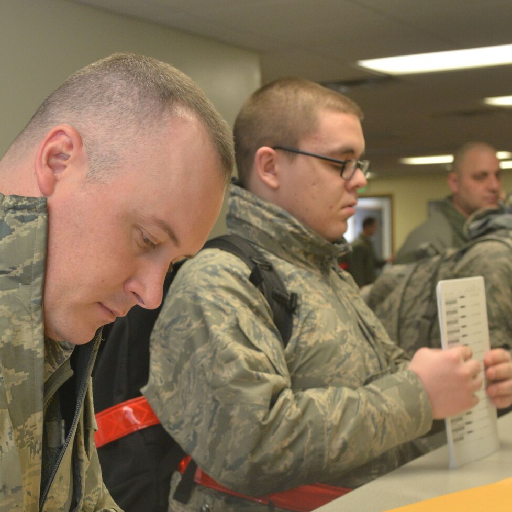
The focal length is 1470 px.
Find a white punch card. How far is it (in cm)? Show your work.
Pixel: (473, 335)
Endpoints: (460, 278), (473, 460)
Span in pixels = √((473 − 460)² + (460 − 278)²) = 182 px
Real span ≈ 21.3 cm
Depth = focal length × real span / span in pixels = 1470 × 21.3 / 182 = 172.0 cm
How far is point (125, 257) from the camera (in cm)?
114.5
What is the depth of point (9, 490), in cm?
111.7
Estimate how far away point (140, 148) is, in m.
1.14
